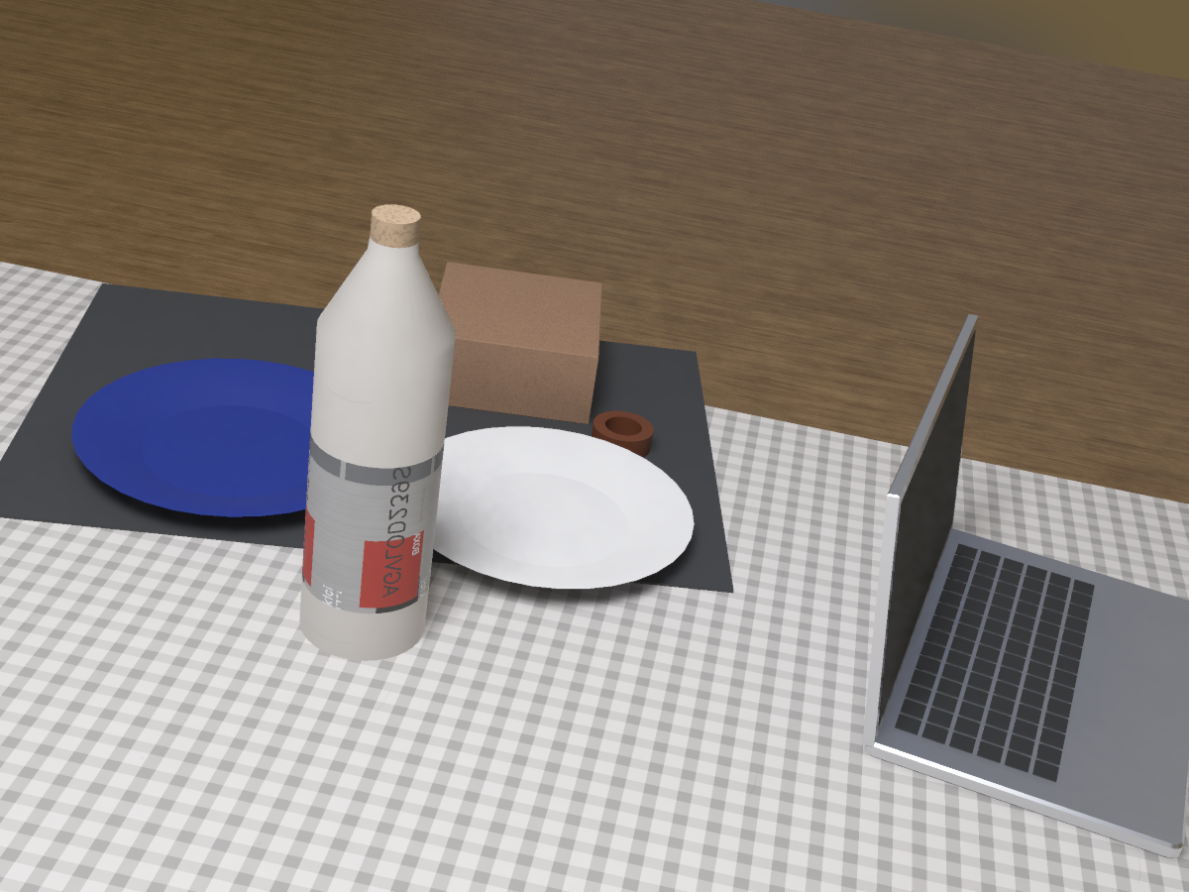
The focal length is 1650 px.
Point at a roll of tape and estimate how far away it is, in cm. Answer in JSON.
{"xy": [624, 431], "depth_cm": 144.3}
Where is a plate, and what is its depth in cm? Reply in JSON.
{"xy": [203, 436], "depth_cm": 134.1}
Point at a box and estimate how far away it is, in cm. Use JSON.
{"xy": [522, 342], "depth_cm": 142.5}
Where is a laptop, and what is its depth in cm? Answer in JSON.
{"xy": [1023, 659], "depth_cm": 121.7}
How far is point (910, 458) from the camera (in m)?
1.068
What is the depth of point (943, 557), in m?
1.326
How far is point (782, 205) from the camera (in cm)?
394.9
